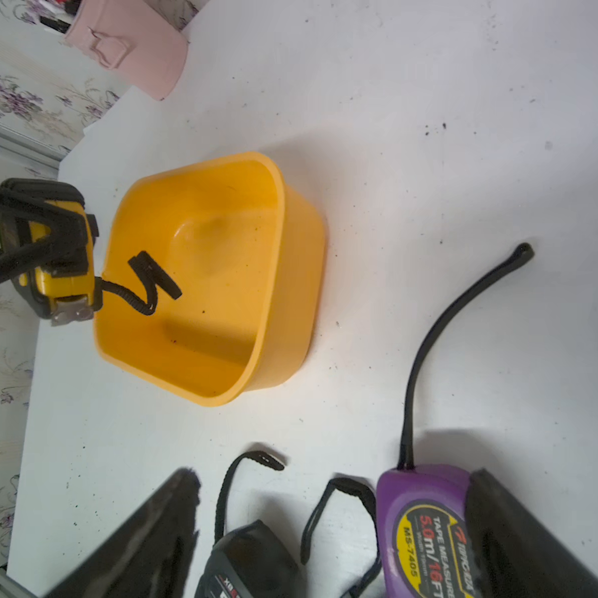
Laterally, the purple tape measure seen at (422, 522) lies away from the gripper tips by 0.05 meters right.
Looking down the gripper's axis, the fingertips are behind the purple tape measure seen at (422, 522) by 0.04 meters.
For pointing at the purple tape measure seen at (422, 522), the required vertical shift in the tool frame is down.
